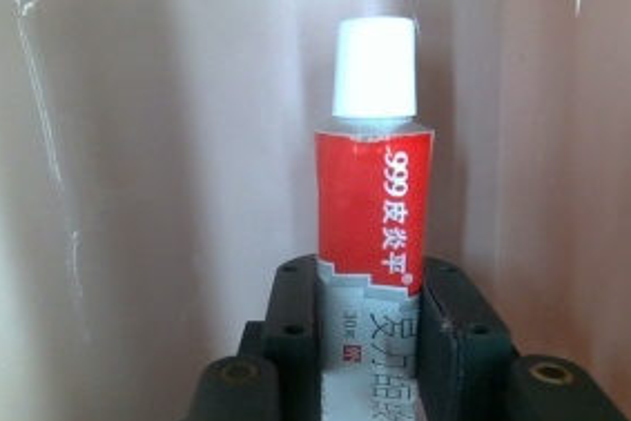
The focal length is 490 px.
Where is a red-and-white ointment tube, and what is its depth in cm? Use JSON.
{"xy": [373, 143], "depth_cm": 7.9}
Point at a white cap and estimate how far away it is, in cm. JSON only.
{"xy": [373, 83], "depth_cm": 8.0}
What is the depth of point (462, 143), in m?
0.11
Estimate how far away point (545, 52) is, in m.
0.10
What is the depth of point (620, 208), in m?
0.12
